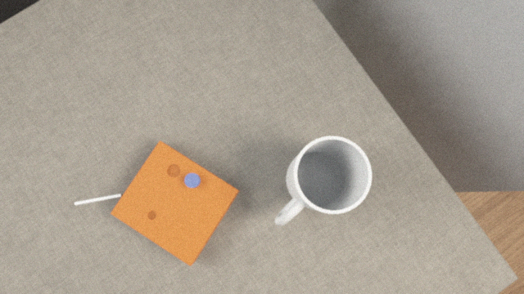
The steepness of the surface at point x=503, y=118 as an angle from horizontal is 90 degrees.
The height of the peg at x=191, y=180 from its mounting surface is 0.8 centimetres.
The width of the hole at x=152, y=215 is 1.0 centimetres.
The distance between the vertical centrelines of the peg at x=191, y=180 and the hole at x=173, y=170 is 2.6 centimetres.
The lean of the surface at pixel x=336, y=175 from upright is 90 degrees.
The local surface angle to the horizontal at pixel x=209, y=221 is 0 degrees.
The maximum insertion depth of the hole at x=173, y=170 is 0.4 centimetres.
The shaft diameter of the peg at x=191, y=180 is 1.8 centimetres.
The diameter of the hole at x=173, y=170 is 1.6 centimetres.
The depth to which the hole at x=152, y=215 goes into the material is 0.4 centimetres.
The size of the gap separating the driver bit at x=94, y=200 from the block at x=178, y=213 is 0.8 centimetres.
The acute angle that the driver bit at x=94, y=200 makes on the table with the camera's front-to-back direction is 78 degrees.
